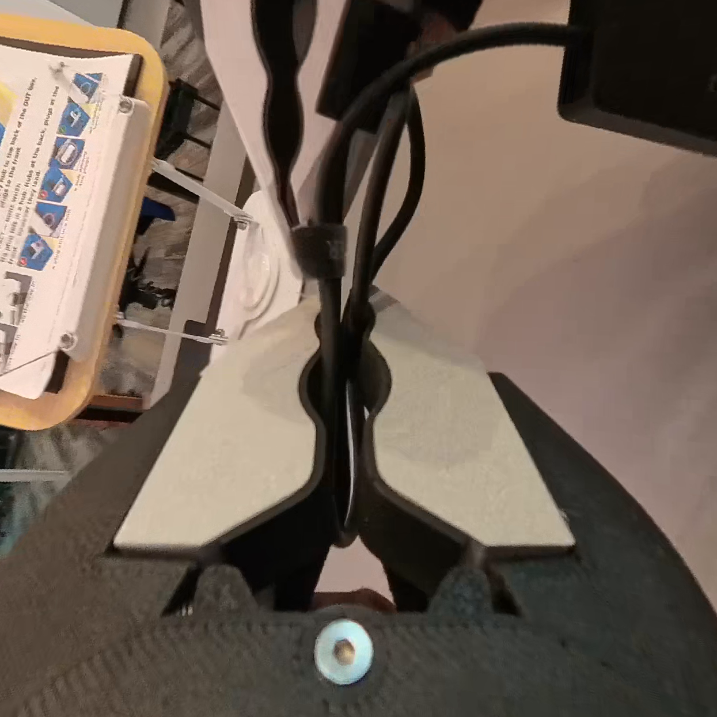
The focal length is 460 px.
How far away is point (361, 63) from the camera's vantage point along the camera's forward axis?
0.339ft

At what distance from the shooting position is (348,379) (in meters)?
0.109

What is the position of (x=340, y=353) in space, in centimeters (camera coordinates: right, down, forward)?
(-0.4, -0.2, 10.3)

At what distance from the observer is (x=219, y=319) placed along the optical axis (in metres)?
0.557

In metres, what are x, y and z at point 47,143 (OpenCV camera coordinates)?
(-0.259, -0.180, 0.369)

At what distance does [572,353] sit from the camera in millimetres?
243

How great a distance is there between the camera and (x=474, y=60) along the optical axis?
1.055ft

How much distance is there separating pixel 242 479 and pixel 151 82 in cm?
41.9

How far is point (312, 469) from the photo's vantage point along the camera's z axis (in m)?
0.074

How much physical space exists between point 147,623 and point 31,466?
18.990 feet

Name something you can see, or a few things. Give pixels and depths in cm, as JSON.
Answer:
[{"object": "black USB hub", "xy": [716, 71], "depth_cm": 11.6}, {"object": "wooden board", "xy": [122, 216], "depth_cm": 36.3}, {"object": "black strap", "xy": [321, 250], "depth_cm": 9.4}]

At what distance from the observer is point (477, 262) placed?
0.296m

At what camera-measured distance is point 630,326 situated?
0.224m

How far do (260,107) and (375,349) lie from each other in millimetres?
76
